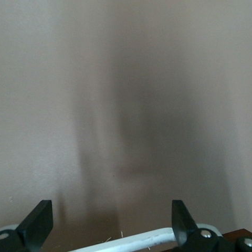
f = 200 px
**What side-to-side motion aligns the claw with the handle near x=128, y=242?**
right: 14 mm

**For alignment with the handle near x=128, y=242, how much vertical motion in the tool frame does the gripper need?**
down: 33 mm

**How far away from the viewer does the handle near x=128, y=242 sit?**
168 mm

